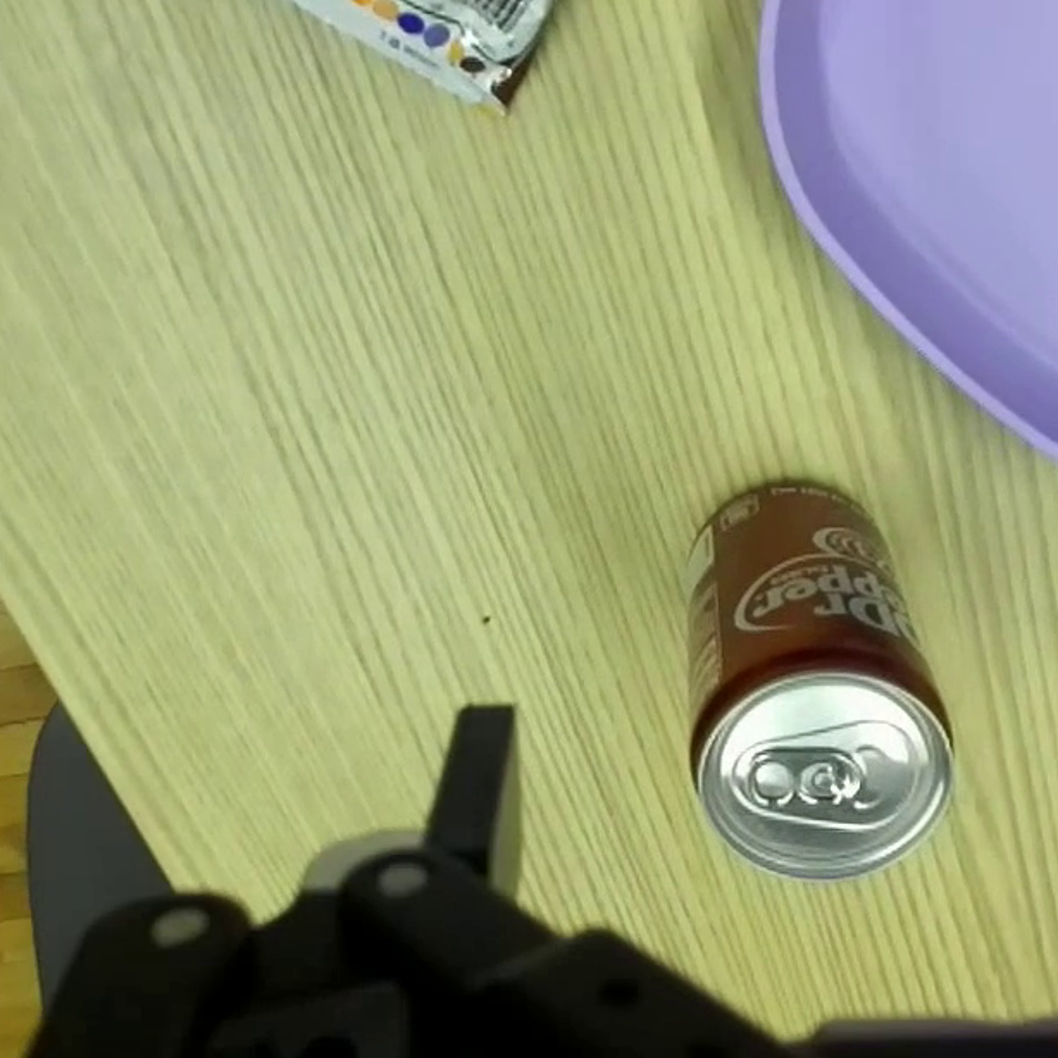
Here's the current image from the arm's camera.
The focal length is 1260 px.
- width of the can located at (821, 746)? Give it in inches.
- Just about 2.0 in.
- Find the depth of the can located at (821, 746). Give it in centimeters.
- I'd say 26.6 cm.
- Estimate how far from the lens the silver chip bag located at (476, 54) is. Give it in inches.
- It's roughly 11.5 in from the lens.
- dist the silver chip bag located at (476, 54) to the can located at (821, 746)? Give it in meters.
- 0.177 m
